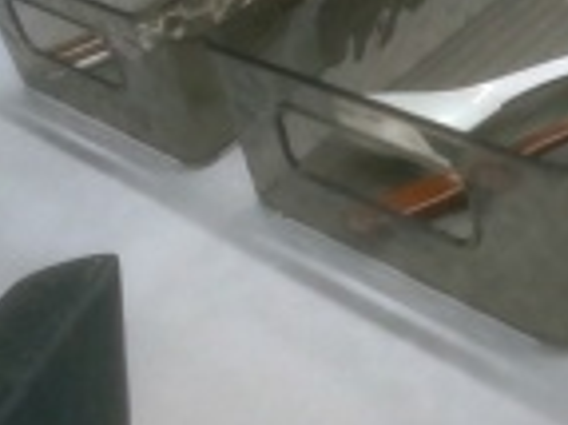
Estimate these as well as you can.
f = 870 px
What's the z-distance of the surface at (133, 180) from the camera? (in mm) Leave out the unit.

388

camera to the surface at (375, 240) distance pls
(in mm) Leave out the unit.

307

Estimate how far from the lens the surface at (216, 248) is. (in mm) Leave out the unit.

341

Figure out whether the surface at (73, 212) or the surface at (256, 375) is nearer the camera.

surface at (256, 375)

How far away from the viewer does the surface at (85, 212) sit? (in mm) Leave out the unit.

377

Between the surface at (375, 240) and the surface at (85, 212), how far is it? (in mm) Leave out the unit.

138

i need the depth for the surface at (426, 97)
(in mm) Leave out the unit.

357

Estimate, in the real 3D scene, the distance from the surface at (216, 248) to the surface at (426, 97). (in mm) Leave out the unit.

107

